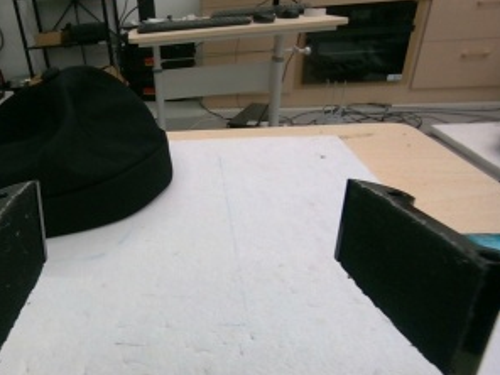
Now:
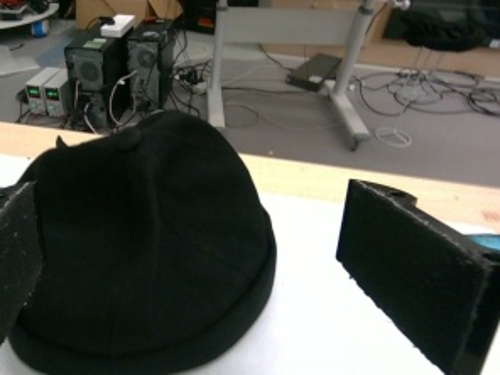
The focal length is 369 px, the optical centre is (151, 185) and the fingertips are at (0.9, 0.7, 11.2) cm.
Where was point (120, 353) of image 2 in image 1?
[53, 193]
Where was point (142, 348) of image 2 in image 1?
[68, 188]
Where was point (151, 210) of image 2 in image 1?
[66, 105]
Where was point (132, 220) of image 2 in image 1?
[56, 118]
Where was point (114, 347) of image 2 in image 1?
[47, 189]
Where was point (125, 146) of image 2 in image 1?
[48, 76]
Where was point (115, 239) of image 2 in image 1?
[45, 134]
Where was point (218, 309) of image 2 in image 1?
[122, 166]
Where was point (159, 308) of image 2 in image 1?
[78, 162]
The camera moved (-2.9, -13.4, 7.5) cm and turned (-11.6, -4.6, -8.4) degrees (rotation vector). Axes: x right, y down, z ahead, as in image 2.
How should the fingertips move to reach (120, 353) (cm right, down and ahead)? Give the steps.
Match in image 1: (53, 193)
Lens distortion: small
Corrected for the turn = (53, 193) rotated by (11.6, 4.6, 8.4) degrees = (88, 106)
Parallax in y = 106 - 353 = -247 px
Pixels from centre = 106 - 185 = -79 px
Depth = (focal length * move down - pixels from centre * move ahead) / parallax = (369 * (-13.4) - (-79) * 7.5) / (-247) = (-4944.6 - (-592.5)) / (-247) = -4352.1 / (-247) = 17.6 cm
Right of the camera = (x - centre x) * depth / focal length = (120 - 151) * 17.6 / 369 = -1.5 cm
Down from the camera = (y - centre y) * depth / focal length = (353 - 185) * 17.6 / 369 = 8.0 cm
From the fingertips = (right, down, depth) - fingertips = (-1.5, 8.0, 17.6) - (0.9, 0.7, 11.2) = (-2.4, 7.3, 6.4) cm
Between the fingers? no
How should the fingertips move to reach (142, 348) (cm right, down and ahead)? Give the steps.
Match in image 1: (68, 188)
Lens distortion: small
Corrected for the turn = (68, 188) rotated by (11.6, 4.6, 8.4) degrees = (103, 103)
Parallax in y = 103 - 348 = -245 px
Pixels from centre = 103 - 185 = -82 px
Depth = (focal length * move down - pixels from centre * move ahead) / parallax = (369 * (-13.4) - (-82) * 7.5) / (-245) = (-4944.6 - (-615)) / (-245) = -4329.6 / (-245) = 17.7 cm
Right of the camera = (x - centre x) * depth / focal length = (142 - 151) * 17.7 / 369 = -0.4 cm
Down from the camera = (y - centre y) * depth / focal length = (348 - 185) * 17.7 / 369 = 7.8 cm
From the fingertips = (right, down, depth) - fingertips = (-0.4, 7.8, 17.7) - (0.9, 0.7, 11.2) = (-1.3, 7.1, 6.5) cm
Between the fingers? no
